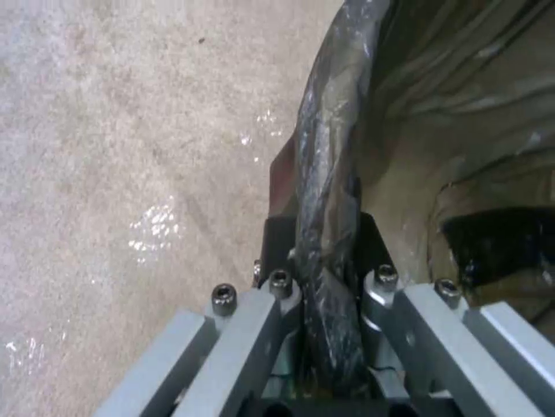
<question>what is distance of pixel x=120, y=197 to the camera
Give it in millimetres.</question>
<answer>I'd say 319 millimetres.</answer>
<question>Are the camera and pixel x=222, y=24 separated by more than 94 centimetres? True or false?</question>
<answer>False.</answer>
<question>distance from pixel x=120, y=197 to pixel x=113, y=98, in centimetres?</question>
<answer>Approximately 10.7 centimetres.</answer>
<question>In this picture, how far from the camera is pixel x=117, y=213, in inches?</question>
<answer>The camera is 12.3 inches from pixel x=117, y=213.</answer>
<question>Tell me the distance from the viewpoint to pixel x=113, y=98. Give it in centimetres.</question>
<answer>The camera is 35.5 centimetres from pixel x=113, y=98.</answer>
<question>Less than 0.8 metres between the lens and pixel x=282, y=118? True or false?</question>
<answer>True.</answer>
